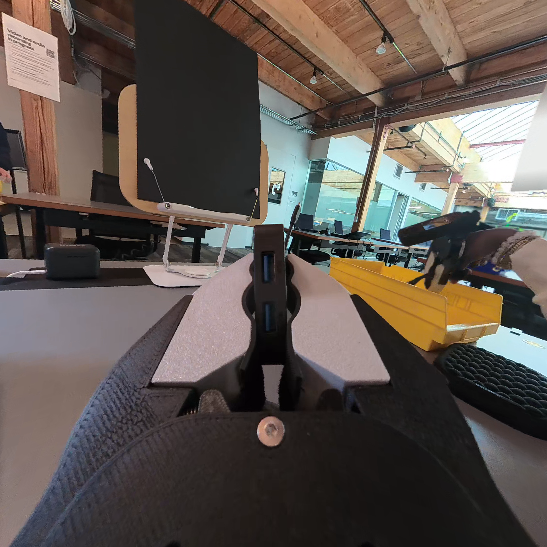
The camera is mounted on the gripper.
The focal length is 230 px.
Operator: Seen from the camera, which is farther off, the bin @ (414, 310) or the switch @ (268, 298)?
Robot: Of the bin @ (414, 310) and the switch @ (268, 298), the one sitting further away is the bin.
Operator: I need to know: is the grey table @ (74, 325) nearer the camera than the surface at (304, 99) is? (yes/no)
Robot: yes
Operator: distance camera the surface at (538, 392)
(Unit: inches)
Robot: The surface at (538, 392) is at a depth of 11 inches.
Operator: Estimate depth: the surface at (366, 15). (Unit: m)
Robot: The surface at (366, 15) has a depth from the camera of 2.85 metres.
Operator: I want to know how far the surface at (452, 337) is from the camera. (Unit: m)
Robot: The estimated depth of the surface at (452, 337) from the camera is 0.38 metres.
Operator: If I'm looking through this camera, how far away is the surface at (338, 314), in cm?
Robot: Along the camera's viewing axis, the surface at (338, 314) is 8 centimetres out.
